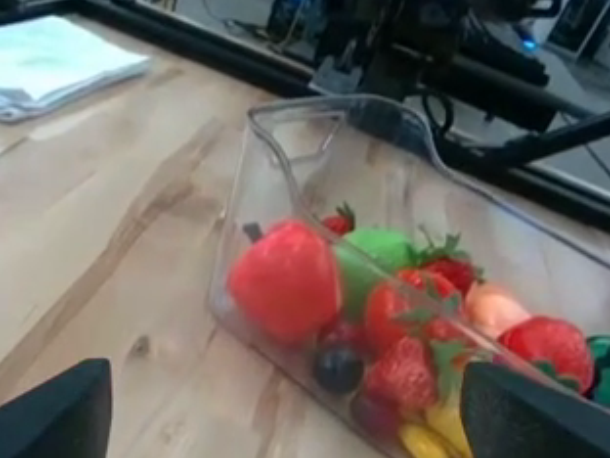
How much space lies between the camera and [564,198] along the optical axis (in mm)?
795

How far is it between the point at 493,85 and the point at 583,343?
0.810m

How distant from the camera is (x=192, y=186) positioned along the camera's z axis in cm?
47.0

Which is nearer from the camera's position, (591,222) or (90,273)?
(90,273)

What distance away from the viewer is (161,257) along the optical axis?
15.15 inches

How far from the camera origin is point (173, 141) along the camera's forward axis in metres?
0.519

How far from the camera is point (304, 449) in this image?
299 mm

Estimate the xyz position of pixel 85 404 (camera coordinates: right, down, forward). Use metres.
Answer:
(-0.031, 0.025, 0.085)

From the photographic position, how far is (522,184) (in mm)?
803

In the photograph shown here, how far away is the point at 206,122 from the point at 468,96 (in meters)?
0.655

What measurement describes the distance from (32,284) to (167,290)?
2.97 inches

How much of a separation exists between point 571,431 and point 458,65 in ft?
3.571

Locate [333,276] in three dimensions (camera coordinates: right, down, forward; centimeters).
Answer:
(1.3, 2.4, 31.1)

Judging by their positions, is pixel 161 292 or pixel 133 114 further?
pixel 133 114

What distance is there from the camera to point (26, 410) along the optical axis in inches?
3.07

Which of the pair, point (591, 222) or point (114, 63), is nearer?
point (114, 63)

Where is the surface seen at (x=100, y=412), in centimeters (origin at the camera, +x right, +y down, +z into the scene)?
(-3.2, 2.8, 9.3)

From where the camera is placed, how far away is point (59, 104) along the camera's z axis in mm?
504

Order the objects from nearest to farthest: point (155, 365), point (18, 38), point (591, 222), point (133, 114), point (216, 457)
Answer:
point (216, 457) → point (155, 365) → point (133, 114) → point (18, 38) → point (591, 222)

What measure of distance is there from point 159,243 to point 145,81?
0.854 feet

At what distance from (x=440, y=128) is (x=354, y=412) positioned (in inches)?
20.49

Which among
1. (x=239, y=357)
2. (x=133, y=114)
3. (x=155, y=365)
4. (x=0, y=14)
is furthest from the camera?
(x=0, y=14)

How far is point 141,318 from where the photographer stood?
1.091 feet
